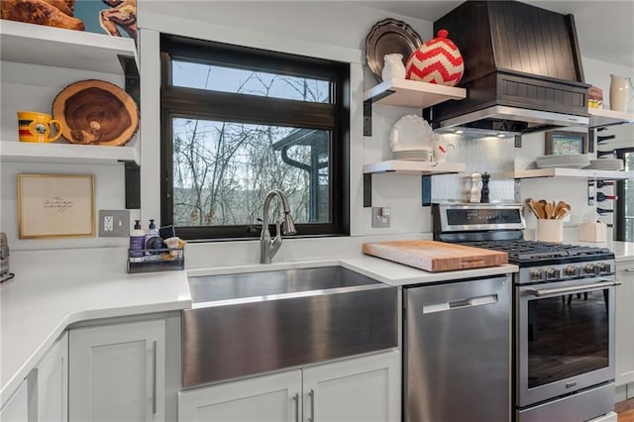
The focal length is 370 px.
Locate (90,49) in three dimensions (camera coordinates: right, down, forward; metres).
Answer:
(-0.84, -0.60, 1.38)

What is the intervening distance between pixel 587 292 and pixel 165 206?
7.27ft

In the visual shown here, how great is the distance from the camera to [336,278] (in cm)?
204

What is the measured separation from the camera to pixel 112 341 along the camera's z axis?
1142mm

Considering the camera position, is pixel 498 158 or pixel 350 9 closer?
pixel 350 9

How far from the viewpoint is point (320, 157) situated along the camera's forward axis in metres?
2.23

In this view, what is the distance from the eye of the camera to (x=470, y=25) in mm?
2160

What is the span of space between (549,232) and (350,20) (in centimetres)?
196

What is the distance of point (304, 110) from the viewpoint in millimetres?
2150

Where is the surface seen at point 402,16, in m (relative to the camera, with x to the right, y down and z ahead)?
(0.53, -1.21, 2.31)

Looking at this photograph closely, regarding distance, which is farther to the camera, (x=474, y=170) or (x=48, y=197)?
(x=474, y=170)

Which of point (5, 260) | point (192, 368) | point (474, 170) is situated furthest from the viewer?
point (474, 170)

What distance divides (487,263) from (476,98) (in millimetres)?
923

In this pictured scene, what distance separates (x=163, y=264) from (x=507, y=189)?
225 cm

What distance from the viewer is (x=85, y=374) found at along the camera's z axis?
1114mm

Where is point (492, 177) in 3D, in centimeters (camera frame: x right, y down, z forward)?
(120, -23, 252)

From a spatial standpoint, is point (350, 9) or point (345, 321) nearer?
point (345, 321)

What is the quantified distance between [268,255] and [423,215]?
3.46ft

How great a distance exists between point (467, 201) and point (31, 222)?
92.9 inches

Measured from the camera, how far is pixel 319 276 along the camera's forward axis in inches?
79.5

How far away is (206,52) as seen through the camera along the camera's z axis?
1.95 metres

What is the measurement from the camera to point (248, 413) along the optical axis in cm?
129

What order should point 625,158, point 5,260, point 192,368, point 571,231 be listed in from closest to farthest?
point 192,368 → point 5,260 → point 571,231 → point 625,158
